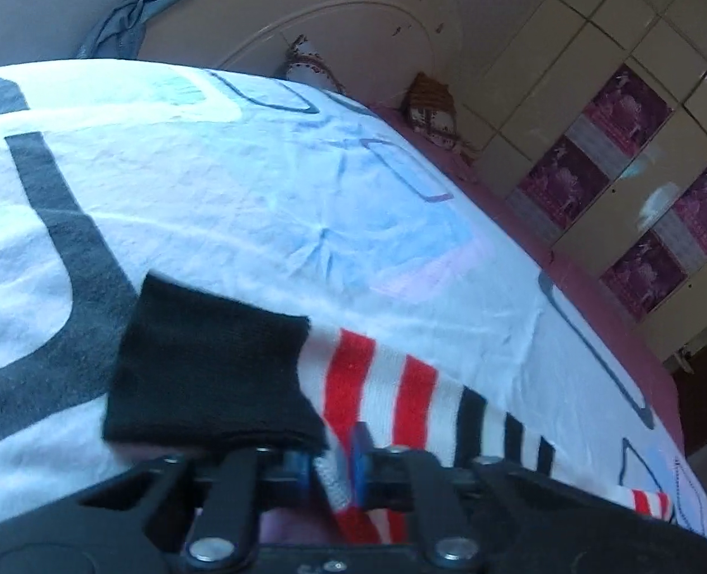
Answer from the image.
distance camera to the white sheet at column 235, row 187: 23.0 cm
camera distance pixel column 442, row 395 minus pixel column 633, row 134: -166.5 cm
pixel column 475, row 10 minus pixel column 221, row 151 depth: 124.0 cm
